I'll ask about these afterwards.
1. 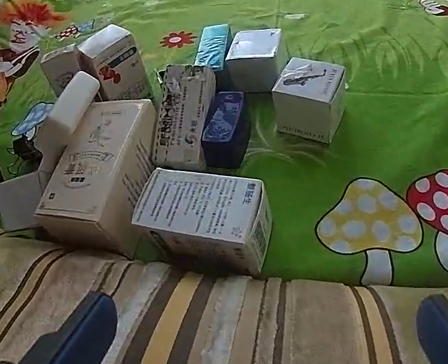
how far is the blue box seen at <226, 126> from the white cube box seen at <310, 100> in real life 5.8 centimetres.
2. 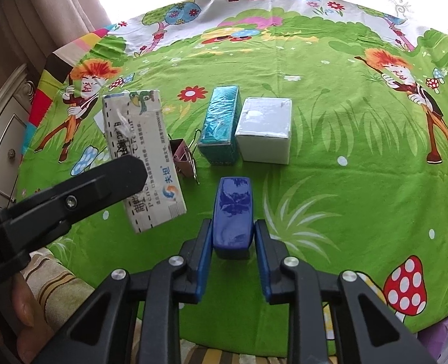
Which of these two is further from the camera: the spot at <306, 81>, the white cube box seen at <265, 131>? The spot at <306, 81>.
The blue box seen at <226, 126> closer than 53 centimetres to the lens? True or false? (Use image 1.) True.
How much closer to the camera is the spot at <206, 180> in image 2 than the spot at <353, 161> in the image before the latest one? 7.5 centimetres.
